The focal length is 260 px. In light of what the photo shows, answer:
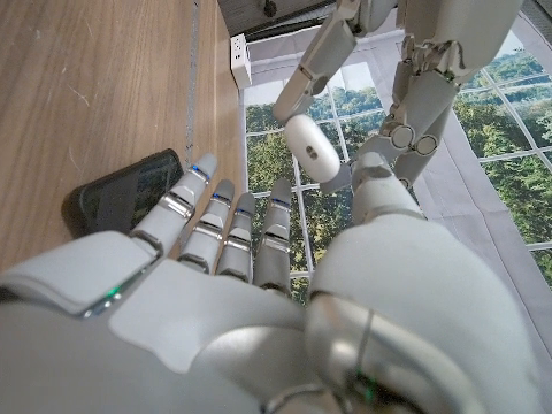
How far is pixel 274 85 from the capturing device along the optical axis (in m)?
0.82

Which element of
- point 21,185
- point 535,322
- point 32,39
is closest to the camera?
point 21,185

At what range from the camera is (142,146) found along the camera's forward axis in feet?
0.91

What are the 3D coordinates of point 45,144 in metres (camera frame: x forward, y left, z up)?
(0.168, 0.162, 0.041)

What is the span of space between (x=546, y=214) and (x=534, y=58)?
416mm

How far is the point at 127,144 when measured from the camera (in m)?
0.25

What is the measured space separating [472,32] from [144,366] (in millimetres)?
202

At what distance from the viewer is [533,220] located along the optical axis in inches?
21.08

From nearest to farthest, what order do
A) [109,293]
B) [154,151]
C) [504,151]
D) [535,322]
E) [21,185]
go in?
[109,293] → [21,185] → [154,151] → [535,322] → [504,151]

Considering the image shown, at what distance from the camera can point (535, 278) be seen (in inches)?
19.27

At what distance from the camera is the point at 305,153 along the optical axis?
157 millimetres

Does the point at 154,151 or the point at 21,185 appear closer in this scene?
the point at 21,185

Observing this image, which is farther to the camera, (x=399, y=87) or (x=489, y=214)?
(x=489, y=214)

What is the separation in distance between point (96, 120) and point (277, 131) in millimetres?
551

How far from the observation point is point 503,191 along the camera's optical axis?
0.57 meters

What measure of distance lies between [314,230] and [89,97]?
1.530ft

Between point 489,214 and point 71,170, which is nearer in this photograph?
point 71,170

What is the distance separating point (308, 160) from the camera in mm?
158

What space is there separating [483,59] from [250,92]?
2.427ft

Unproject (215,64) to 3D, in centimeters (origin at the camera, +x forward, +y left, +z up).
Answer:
(60.6, 14.6, 31.0)

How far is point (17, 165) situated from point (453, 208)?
2.216 ft

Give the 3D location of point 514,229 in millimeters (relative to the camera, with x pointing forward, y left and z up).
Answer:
(532, -454, -41)

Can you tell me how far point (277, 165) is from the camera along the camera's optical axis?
676 millimetres
